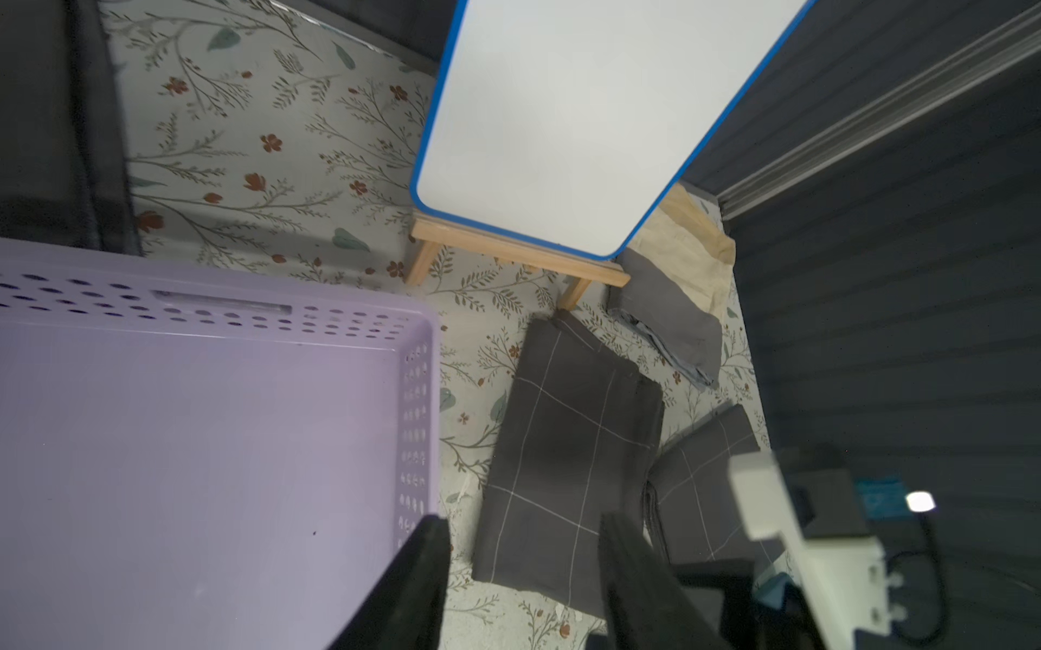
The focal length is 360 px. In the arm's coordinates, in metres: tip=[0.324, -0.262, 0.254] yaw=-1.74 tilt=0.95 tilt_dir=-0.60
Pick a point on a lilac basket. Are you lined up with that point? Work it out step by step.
Lilac basket: at (218, 407)
Going straight down, the gripper lands at: (365, 490)
Error right in the image ≈ -0.104 m
Error up in the image ≈ 0.053 m
Image right, in the arm's axes = (cos(yaw), sin(yaw)) = (cos(-1.74), sin(-1.74)) = (-0.168, -0.986)
Image up, in the arm's axes = (-sin(yaw), cos(yaw)) = (0.986, -0.168)
Move = error right * image right + error up * image up = -0.104 * (-0.168, -0.986) + 0.053 * (0.986, -0.168) = (0.070, 0.094) m
New position = tip + move = (0.324, -0.262) + (0.070, 0.094) = (0.394, -0.168) m
Length of the move = sqrt(0.070^2 + 0.094^2) = 0.117 m
Lined up (within 0.02 m)? 0.117 >= 0.02, so no
